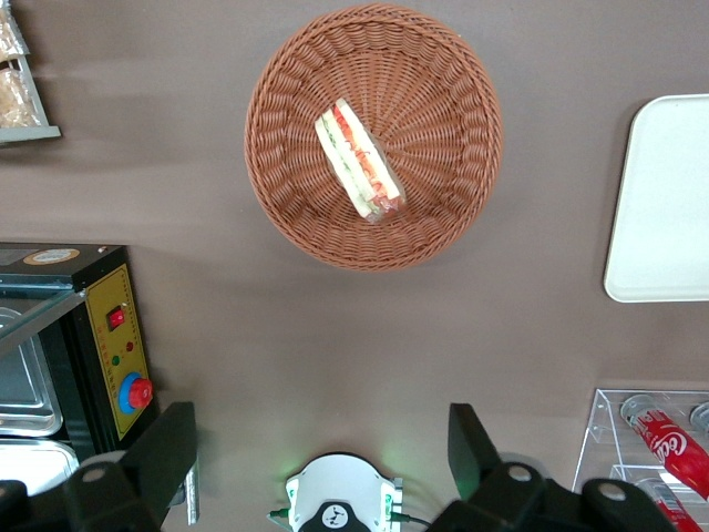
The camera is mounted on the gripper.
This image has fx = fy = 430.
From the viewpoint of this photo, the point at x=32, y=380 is 23 in away.
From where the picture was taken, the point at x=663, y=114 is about 20 in away.
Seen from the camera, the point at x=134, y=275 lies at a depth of 25 in.
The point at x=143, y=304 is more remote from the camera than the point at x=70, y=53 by 5 in.
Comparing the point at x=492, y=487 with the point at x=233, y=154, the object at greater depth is the point at x=233, y=154.
